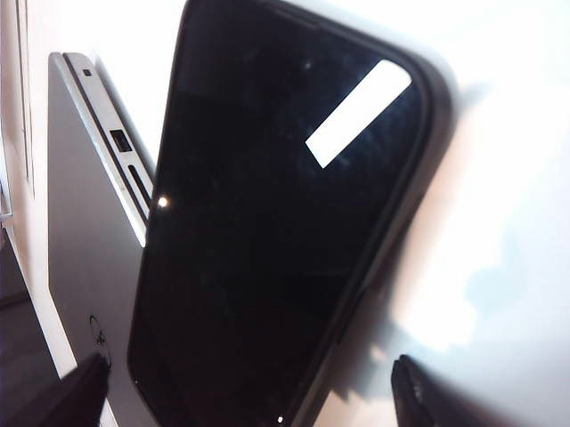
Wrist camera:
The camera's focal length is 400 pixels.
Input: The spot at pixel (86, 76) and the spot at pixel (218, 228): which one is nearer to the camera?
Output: spot at pixel (218, 228)
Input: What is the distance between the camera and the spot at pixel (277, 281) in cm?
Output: 10.3
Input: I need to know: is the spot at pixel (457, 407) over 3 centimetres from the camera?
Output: yep
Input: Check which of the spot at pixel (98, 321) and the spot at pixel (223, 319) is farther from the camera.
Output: spot at pixel (98, 321)
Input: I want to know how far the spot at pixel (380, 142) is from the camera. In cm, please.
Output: 7.5
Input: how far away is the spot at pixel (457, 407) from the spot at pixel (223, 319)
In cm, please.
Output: 7.1
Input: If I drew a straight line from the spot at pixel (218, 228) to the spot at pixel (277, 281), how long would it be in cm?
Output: 2.8
